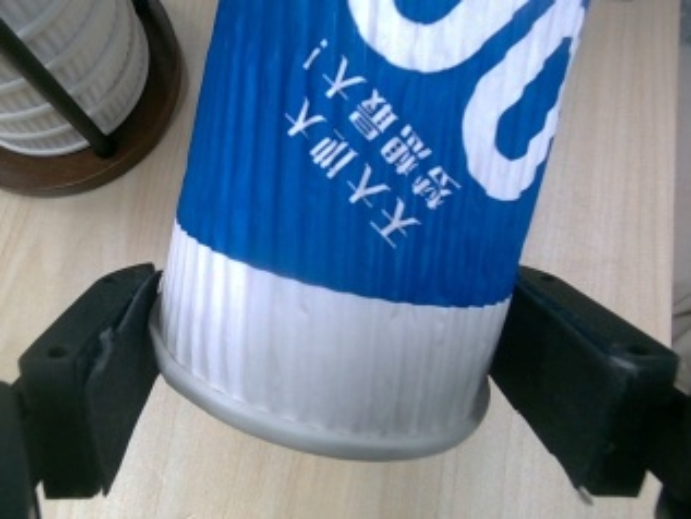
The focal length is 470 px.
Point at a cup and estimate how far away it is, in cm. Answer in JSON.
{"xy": [378, 112], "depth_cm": 5.4}
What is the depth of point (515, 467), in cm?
17.9
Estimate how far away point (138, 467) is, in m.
0.178
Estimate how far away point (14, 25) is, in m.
0.120
